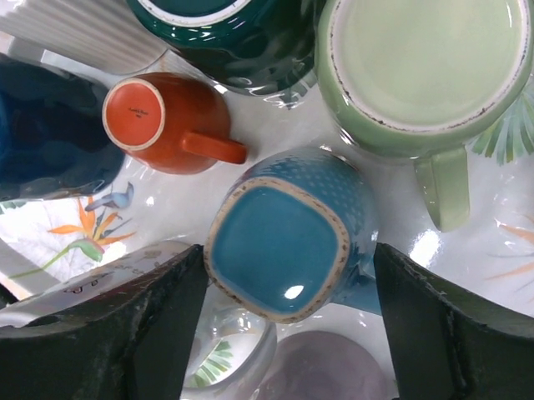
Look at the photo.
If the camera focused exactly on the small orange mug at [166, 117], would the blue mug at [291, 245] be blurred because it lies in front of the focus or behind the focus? In front of the focus.
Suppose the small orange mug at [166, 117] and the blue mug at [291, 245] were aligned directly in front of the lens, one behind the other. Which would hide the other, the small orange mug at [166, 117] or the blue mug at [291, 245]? The blue mug.
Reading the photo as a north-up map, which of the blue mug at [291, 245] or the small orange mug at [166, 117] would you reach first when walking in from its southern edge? The blue mug.
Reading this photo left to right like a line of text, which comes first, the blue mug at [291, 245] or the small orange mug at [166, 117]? The small orange mug.
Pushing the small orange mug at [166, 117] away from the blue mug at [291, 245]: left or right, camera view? Left.
